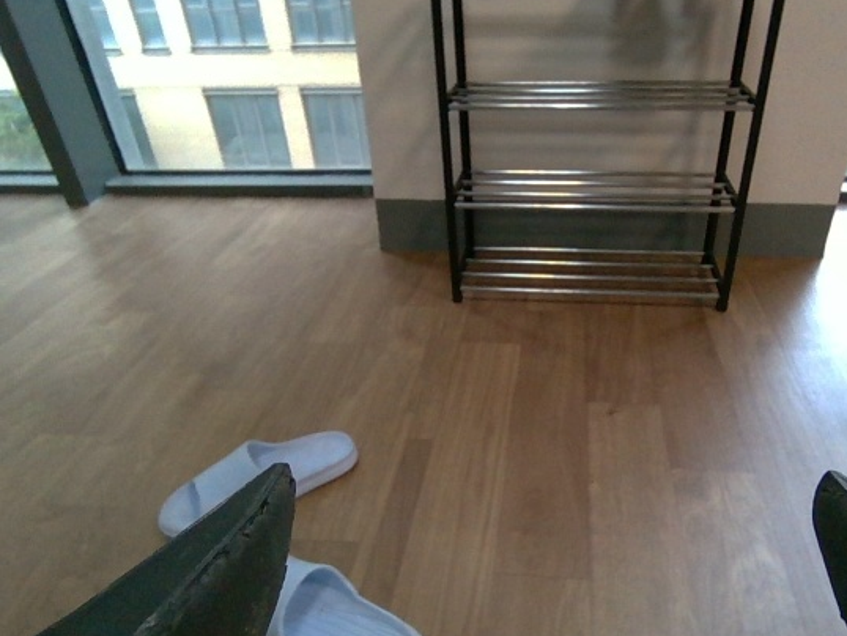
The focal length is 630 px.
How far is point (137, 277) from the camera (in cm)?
131.2
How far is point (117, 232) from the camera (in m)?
1.519
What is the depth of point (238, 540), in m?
0.079
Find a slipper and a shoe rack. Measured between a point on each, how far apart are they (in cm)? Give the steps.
Slipper: at (320, 457), depth: about 80.3 cm
Shoe rack: at (695, 276), depth: about 129.9 cm
Offset in the image plane: about 69.4 cm
Depth offset = 129.9 - 80.3 = 49.6 cm
Total distance = sqrt(offset in the image plane^2 + depth offset^2) = sqrt(69.4^2 + 49.6^2) = 85.3 cm
